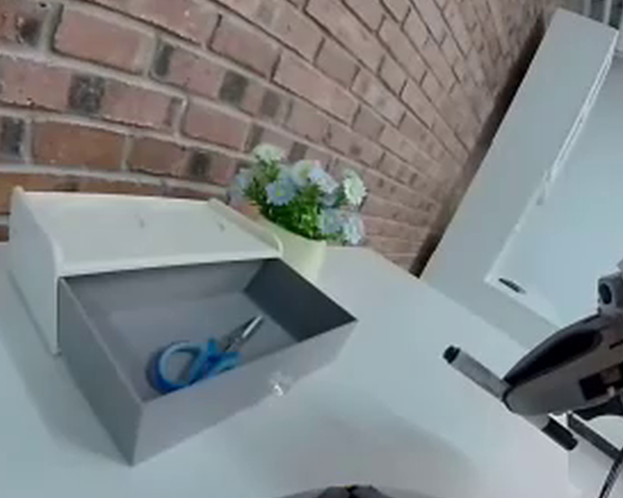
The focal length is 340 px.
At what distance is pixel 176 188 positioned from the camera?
49.4 centimetres

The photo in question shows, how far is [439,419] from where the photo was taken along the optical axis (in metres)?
0.324

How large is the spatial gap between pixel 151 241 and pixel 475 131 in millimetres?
1341

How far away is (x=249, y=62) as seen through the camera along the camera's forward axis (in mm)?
483

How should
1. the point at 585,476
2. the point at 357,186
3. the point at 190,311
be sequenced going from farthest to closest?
the point at 585,476
the point at 357,186
the point at 190,311

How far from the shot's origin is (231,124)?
51.4cm

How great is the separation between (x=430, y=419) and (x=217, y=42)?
0.528m

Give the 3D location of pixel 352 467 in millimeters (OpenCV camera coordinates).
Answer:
(30, 166, 228)

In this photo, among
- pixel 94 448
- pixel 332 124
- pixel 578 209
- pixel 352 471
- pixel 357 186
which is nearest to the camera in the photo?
pixel 94 448

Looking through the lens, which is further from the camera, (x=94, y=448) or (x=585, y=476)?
(x=585, y=476)

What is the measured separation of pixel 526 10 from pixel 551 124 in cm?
44.8

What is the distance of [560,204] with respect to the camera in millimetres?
1998

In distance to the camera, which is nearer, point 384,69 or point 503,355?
point 503,355

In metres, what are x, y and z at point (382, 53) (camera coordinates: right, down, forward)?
(0.137, -0.405, 0.672)

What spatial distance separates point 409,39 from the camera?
0.712 meters

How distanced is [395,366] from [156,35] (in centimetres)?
49.0

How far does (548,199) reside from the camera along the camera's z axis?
203.1 centimetres

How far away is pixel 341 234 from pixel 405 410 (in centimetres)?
24.4

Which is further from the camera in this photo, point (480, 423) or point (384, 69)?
point (384, 69)

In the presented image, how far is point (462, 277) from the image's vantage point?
1.330 m

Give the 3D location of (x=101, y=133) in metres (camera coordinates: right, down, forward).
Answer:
(-0.248, -0.143, 0.381)

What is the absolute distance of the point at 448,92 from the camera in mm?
958

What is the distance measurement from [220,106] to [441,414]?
1.632 ft
